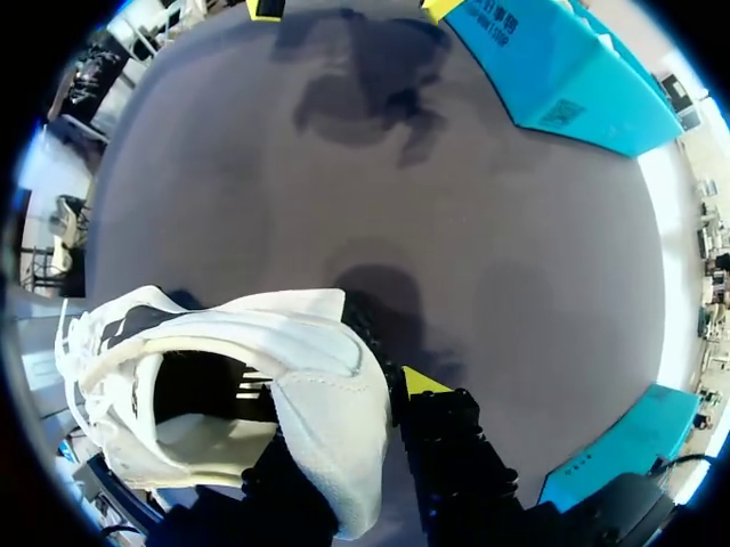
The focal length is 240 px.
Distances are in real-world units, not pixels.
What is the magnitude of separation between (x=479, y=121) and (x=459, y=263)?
141mm

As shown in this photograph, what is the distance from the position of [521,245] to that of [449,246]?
0.216ft

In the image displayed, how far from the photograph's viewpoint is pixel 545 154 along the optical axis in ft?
0.58

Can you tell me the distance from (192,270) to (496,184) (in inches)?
10.71

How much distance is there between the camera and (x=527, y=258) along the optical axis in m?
0.17

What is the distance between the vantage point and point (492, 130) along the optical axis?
0.17 meters

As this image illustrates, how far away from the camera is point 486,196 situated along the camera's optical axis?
0.567 ft

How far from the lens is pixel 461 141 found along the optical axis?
173 millimetres

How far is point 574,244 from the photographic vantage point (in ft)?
0.58

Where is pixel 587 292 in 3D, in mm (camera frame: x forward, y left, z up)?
(176, -209, -12)

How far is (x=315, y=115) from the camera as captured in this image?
0.556ft

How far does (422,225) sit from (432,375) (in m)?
0.11

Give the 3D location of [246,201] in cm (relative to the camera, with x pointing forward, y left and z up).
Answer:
(16.6, 10.9, 6.4)

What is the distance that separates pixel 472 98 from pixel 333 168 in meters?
0.16

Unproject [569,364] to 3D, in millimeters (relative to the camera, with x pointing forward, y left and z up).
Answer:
(173, -188, -83)

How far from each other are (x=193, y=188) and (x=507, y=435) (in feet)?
1.24

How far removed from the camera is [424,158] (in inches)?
6.75

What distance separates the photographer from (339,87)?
0.561ft
